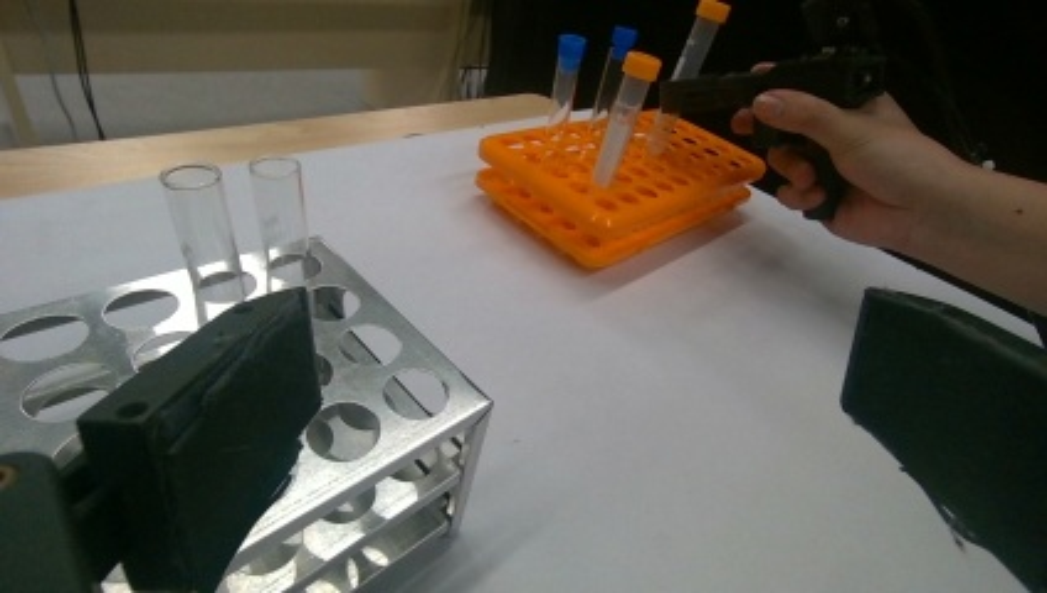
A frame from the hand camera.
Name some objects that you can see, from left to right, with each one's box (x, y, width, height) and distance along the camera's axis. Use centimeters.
silver metal test tube rack: [0, 237, 491, 356], 13.8 cm
clear glass test tube: [161, 163, 86, 158], 14.8 cm
clear glass test tube: [249, 156, 62, 133], 16.3 cm
blue-capped test tube: [546, 35, 39, 103], 33.0 cm
blue-capped test tube: [590, 27, 47, 101], 37.7 cm
blue-capped test tube: [593, 52, 69, 136], 31.4 cm
blue-capped test tube: [647, 0, 84, 156], 38.0 cm

